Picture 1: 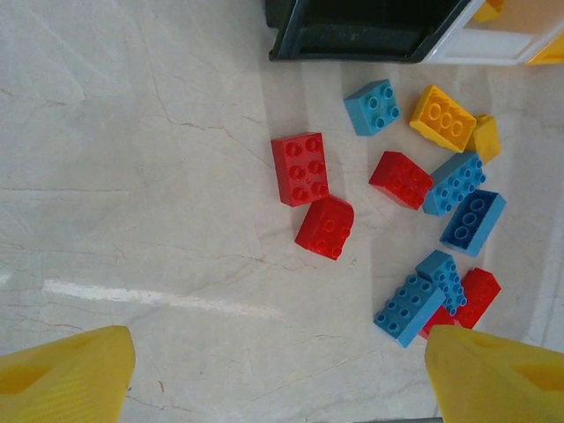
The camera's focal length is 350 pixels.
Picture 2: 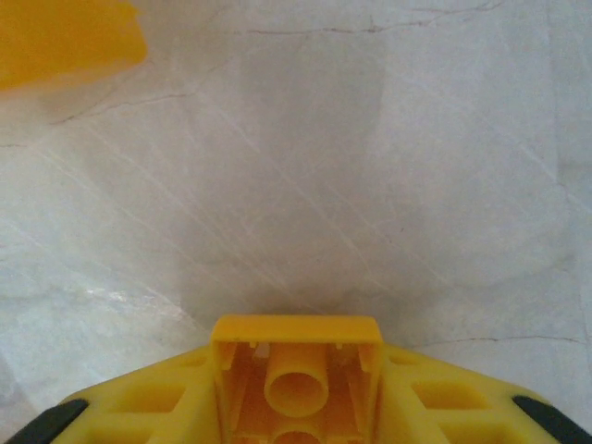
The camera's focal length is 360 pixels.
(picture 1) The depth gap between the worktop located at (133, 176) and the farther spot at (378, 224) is 3.8 inches.
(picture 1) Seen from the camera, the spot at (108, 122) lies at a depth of 8.0 inches.
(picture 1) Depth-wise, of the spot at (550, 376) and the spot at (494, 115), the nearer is the spot at (550, 376).
